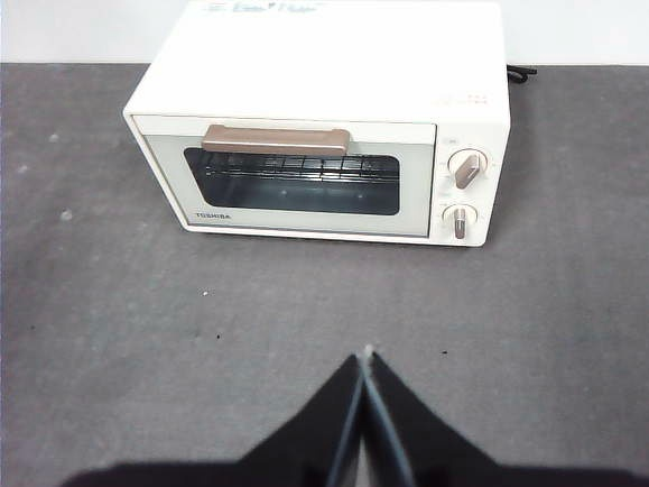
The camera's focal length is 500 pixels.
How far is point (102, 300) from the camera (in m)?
0.587
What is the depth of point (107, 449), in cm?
48.8
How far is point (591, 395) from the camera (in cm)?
50.8
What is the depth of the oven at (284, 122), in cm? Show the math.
True size ≈ 35.4 cm
Endpoints: (127, 122), (509, 122)
Apparent size = 509 - 127 = 382 px
Distance = focal length × true size / apparent size = 500 × 35.4 / 382 = 46.3 cm
